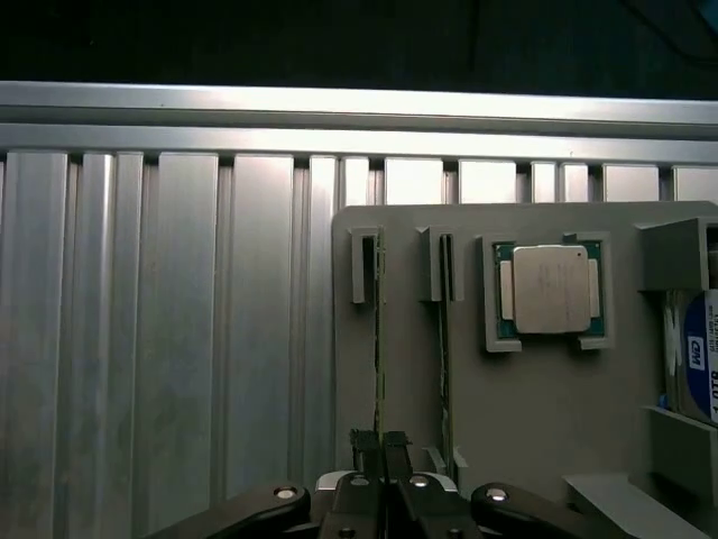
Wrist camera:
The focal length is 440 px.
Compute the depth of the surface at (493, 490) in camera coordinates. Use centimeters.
Around 10.2 cm
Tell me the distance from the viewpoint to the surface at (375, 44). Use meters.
Around 1.126 m
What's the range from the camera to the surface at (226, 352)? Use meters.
Around 0.227 m
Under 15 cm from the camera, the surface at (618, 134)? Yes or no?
No
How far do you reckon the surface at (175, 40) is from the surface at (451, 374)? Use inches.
Around 47.6 in
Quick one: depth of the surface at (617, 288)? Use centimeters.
Around 22.9 cm
